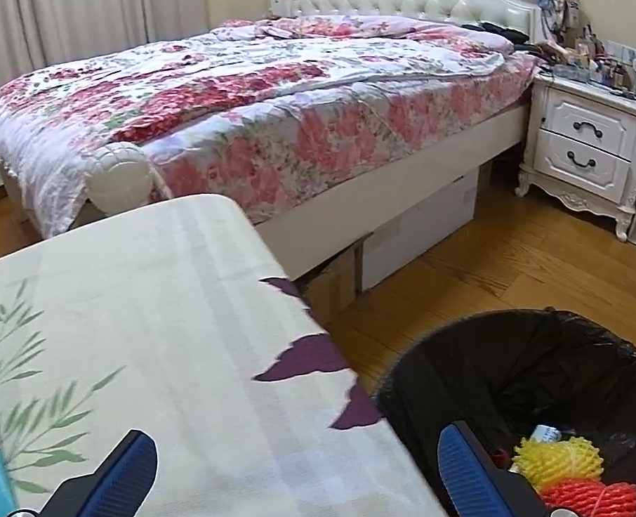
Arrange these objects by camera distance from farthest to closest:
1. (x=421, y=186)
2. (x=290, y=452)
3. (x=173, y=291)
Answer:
(x=421, y=186) > (x=173, y=291) > (x=290, y=452)

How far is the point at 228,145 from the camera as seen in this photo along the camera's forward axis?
654mm

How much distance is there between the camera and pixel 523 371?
34.2cm

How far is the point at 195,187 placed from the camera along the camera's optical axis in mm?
638

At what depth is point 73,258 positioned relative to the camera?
29.8cm

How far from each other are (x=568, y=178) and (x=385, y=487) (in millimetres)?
1765

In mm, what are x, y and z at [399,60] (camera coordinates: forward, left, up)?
(1052, -220, 531)

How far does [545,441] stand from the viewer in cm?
31.3

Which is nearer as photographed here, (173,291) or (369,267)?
(173,291)

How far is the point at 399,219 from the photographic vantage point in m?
1.20

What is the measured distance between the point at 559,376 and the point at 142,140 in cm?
61.4

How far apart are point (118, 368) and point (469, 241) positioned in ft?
4.63

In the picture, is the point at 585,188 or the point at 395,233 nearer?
the point at 395,233

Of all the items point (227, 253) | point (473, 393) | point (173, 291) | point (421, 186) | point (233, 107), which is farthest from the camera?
point (421, 186)

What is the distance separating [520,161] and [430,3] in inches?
37.36

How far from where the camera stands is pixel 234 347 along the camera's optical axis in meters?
0.22

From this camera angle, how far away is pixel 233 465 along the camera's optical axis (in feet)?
0.52

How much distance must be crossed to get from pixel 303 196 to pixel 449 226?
0.80m

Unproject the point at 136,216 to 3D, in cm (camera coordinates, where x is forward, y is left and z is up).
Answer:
(34.7, 15.4, 3.9)

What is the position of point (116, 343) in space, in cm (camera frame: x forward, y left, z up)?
(21.9, 11.2, -4.5)

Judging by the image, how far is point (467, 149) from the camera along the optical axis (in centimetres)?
129.5

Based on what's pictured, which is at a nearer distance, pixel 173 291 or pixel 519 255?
pixel 173 291

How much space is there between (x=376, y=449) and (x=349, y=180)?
787 mm
